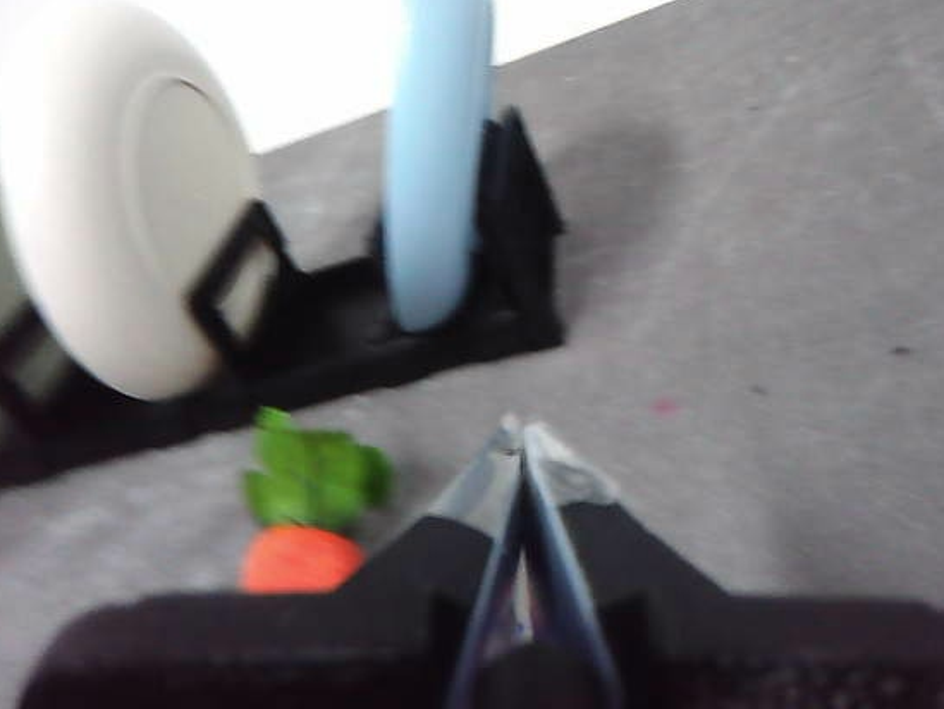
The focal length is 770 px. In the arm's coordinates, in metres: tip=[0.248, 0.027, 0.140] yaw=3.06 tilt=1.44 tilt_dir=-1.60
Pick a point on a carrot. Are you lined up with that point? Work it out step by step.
Carrot: at (298, 553)
Spot straight below the gripper: below the image
Gap right in the image ≈ -0.115 m
Gap up in the image ≈ 0.088 m
Image right, in the arm's axes = (cos(yaw), sin(yaw)) = (cos(3.06), sin(3.06)) = (-0.997, 0.082)
Image up, in the arm's axes = (-sin(yaw), cos(yaw)) = (-0.082, -0.997)
Move = gap right * image right + gap up * image up = -0.115 * (-0.997, 0.082) + 0.088 * (-0.082, -0.997) = (0.107, -0.097) m
Target = tip + move = (0.248, 0.027) + (0.107, -0.097) = (0.355, -0.070) m
Distance to move = sqrt(0.107^2 + (-0.097)^2) = 0.144 m
Lined up (within 0.02 m)? 0.144 >= 0.02, so no
